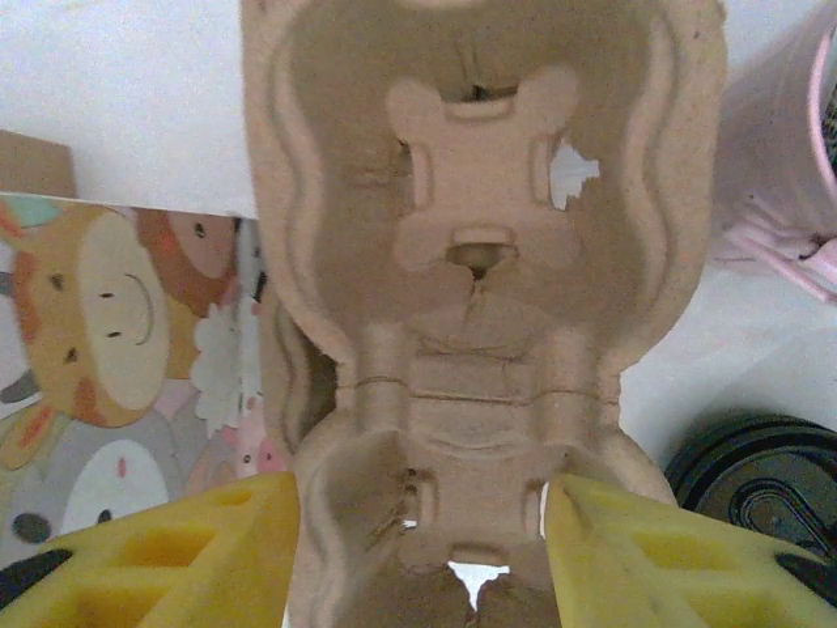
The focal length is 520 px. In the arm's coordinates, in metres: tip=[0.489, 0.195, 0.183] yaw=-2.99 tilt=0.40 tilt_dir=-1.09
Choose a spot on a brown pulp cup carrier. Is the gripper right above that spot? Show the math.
Brown pulp cup carrier: pixel (476, 263)
Where the gripper would land: (466, 354)
Gap right in the picture ≈ 0.007 m
Gap up in the picture ≈ 0.043 m
Picture right, in the arm's axes = (cos(yaw), sin(yaw)) = (cos(-2.99), sin(-2.99)) = (-0.989, -0.151)
Picture up, in the arm's axes = (-sin(yaw), cos(yaw)) = (0.151, -0.989)
Move = gap right · picture right + gap up · picture up = 0.007 · (-0.989, -0.151) + 0.043 · (0.151, -0.989) = (0.000, -0.044) m
New position = tip + move = (0.489, 0.195) + (0.000, -0.044) = (0.489, 0.151) m
Distance to move = √(0.000² + (-0.044)²) = 0.044 m
Lined up (within 0.02 m)? 0.044 ≥ 0.02, so no
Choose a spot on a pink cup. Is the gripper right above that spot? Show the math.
Pink cup: pixel (785, 158)
Where the gripper would land: (466, 354)
Gap right in the picture ≈ 0.086 m
Gap up in the picture ≈ 0.071 m
Picture right, in the arm's axes = (cos(yaw), sin(yaw)) = (cos(-2.99), sin(-2.99)) = (-0.989, -0.151)
Picture up, in the arm's axes = (-sin(yaw), cos(yaw)) = (0.151, -0.989)
Move = gap right · picture right + gap up · picture up = 0.086 · (-0.989, -0.151) + 0.071 · (0.151, -0.989) = (-0.074, -0.083) m
New position = tip + move = (0.489, 0.195) + (-0.074, -0.083) = (0.415, 0.112) m
Distance to move = √((-0.074)² + (-0.083)²) = 0.111 m
Lined up (within 0.02 m)? 0.111 ≥ 0.02, so no
